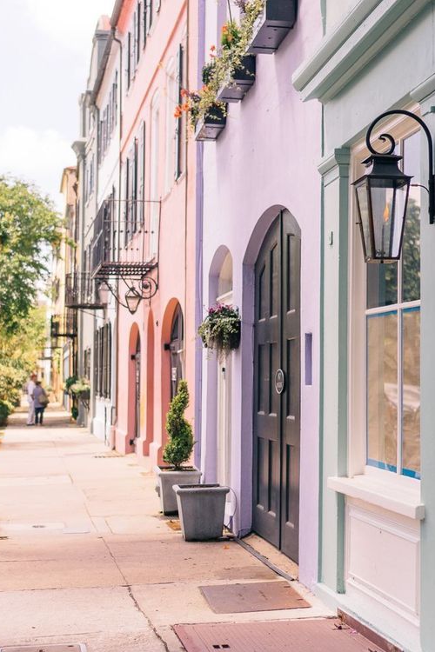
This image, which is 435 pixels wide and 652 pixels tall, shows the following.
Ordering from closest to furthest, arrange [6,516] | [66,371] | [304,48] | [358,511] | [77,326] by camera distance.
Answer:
[358,511] → [304,48] → [6,516] → [77,326] → [66,371]

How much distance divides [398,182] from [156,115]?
1229 centimetres

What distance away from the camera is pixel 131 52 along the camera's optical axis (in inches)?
799

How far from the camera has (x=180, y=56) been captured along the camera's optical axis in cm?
1357

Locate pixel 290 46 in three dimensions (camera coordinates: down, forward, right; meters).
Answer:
(-2.33, 7.99, 0.60)

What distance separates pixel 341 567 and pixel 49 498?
728 centimetres

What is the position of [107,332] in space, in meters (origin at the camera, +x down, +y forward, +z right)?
(0.17, 24.89, -2.85)

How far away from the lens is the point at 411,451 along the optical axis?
215 inches

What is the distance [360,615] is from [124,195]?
1555 centimetres

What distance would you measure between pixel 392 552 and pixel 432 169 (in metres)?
2.20

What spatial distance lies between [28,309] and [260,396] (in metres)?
21.2

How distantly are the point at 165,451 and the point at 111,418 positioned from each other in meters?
12.2

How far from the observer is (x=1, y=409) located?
104 ft

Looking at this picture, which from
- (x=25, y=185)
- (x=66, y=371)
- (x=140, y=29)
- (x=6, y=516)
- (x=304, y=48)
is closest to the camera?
(x=304, y=48)

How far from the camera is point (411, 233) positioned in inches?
218

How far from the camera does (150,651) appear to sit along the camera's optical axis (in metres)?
5.44

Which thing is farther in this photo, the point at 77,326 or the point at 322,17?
the point at 77,326

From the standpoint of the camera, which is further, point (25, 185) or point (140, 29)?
point (25, 185)

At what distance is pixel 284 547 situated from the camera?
8128 millimetres

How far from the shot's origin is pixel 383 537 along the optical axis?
5.70m

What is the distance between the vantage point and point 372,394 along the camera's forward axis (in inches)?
242

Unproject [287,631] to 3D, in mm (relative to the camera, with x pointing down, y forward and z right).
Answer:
(1853, 5872, 424)
